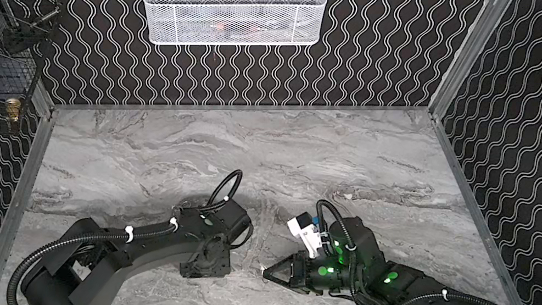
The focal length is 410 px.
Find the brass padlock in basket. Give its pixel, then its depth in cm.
(12, 104), 82.2 cm
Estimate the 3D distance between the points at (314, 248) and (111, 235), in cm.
40.2
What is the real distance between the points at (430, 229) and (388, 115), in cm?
37.4
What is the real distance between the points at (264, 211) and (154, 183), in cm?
29.5
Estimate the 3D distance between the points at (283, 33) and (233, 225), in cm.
44.7
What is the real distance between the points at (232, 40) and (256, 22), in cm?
9.1
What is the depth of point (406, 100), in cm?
124.4
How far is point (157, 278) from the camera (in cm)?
90.3
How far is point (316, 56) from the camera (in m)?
1.136
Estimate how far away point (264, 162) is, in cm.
109.9
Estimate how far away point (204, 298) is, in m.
0.874
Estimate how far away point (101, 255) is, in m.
0.514
